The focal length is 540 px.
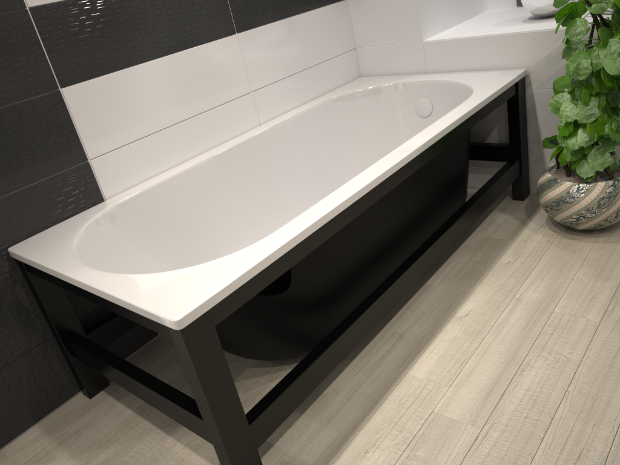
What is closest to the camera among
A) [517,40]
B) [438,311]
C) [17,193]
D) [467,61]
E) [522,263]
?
[17,193]

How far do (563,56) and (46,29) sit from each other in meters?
1.98

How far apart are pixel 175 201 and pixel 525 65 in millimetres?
1798

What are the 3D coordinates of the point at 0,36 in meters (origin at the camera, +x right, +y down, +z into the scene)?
(-1.03, -0.59, 1.78)

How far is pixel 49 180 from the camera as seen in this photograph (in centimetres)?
196

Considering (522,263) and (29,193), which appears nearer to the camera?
(29,193)

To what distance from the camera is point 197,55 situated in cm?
237

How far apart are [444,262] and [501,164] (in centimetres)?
82

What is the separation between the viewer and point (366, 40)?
3.14 metres

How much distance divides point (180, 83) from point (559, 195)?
5.64ft

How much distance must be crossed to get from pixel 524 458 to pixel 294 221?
3.00 ft

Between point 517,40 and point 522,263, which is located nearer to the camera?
point 522,263

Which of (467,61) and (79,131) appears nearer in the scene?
(79,131)

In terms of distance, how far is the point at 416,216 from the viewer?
222 centimetres

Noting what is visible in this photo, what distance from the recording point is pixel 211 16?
240 centimetres

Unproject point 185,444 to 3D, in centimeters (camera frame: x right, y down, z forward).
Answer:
(-41, 77, 179)

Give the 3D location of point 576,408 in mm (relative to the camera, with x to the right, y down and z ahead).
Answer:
(793, 575, 1595)

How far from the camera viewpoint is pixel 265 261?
1.41 meters

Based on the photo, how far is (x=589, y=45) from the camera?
2160 millimetres

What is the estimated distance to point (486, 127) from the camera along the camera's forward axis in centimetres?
290

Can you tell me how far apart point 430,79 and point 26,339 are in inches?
87.6

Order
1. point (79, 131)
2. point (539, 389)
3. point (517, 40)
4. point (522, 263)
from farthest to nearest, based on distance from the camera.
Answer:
point (517, 40) > point (522, 263) > point (79, 131) > point (539, 389)

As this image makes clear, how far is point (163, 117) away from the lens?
7.48ft
